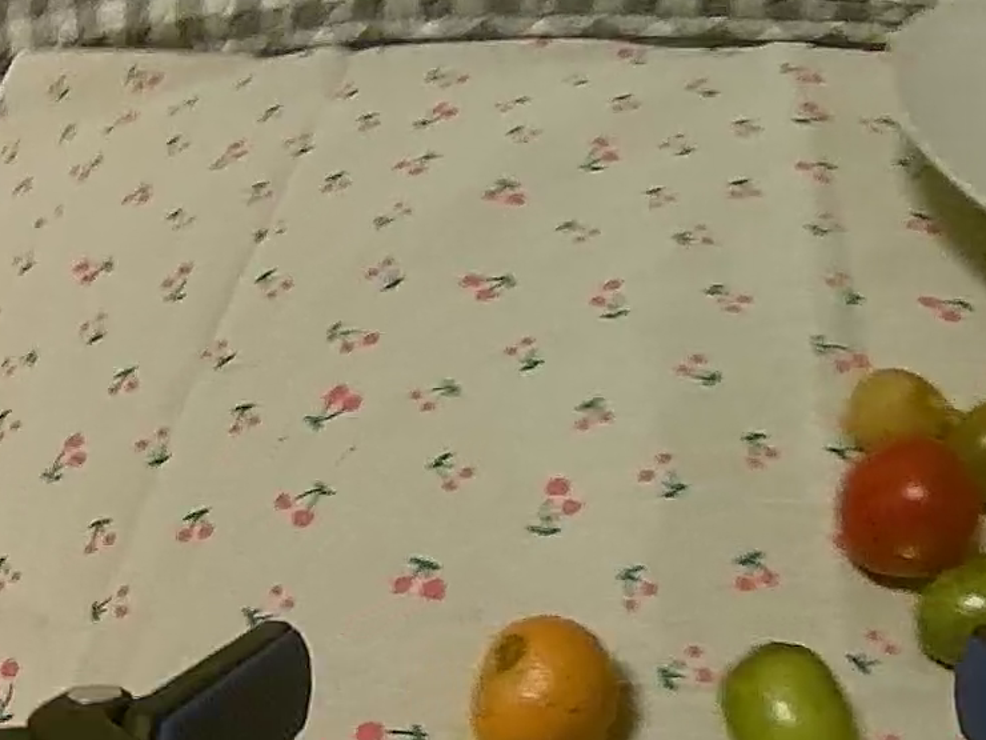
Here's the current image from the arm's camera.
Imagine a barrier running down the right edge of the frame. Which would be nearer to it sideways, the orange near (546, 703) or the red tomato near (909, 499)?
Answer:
the red tomato
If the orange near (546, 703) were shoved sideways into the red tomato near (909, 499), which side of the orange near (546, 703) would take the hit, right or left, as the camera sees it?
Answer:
right
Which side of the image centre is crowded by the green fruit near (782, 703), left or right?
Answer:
right
